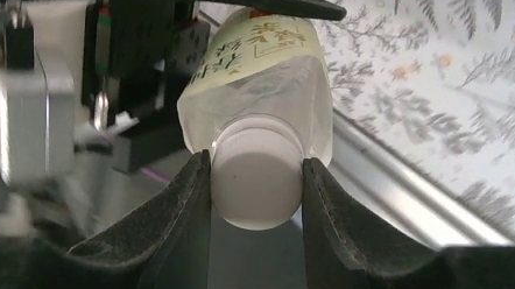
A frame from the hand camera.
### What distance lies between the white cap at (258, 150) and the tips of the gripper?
approx 1.4cm

